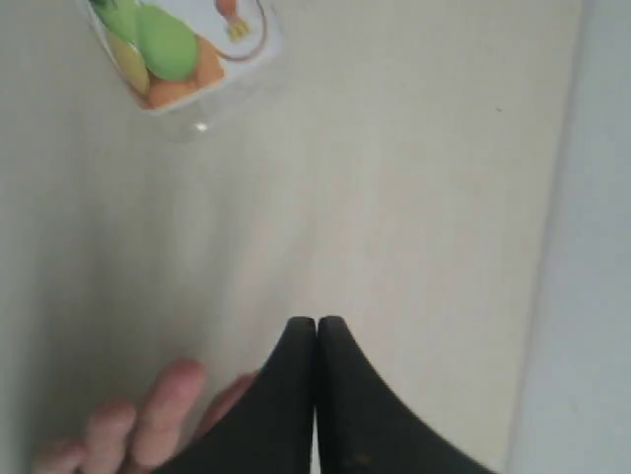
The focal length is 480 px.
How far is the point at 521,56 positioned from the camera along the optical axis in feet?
1.125

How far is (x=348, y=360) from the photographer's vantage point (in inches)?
3.65

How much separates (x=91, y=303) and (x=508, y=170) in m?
0.284

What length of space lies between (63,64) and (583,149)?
340mm

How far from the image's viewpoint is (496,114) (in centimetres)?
33.9

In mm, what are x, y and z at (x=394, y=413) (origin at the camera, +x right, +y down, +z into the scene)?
(13, 30, 76)

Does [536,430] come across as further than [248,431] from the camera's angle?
Yes

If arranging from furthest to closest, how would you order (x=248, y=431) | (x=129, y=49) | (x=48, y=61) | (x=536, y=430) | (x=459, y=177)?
(x=536, y=430) > (x=459, y=177) > (x=48, y=61) > (x=129, y=49) > (x=248, y=431)

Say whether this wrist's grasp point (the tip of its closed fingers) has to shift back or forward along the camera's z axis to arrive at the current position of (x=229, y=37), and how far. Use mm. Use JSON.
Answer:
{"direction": "forward", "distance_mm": 60}

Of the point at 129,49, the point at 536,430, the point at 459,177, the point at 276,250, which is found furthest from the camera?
the point at 536,430

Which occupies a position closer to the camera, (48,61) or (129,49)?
(129,49)

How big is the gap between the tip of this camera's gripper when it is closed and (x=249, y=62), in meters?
0.116

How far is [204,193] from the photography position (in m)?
0.249

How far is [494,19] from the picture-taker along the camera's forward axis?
12.80 inches

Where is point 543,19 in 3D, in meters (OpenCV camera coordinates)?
(0.163, -0.141, 0.348)

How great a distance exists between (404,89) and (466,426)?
25.8 centimetres

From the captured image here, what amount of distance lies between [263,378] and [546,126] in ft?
1.139

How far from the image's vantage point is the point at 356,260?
0.301 meters

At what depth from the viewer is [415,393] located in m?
0.345

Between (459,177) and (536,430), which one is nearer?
(459,177)

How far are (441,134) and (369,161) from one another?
0.194 feet

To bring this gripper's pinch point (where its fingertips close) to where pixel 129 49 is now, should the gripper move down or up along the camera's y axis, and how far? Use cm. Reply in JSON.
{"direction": "up", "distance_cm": 9.0}

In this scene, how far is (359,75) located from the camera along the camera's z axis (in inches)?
11.12

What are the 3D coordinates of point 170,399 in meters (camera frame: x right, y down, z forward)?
(-0.049, 0.062, 0.166)

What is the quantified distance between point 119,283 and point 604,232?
12.54 inches

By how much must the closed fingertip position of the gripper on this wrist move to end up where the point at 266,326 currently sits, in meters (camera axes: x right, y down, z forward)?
(-0.027, 0.030, 0.160)

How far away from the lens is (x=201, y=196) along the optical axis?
0.814 ft
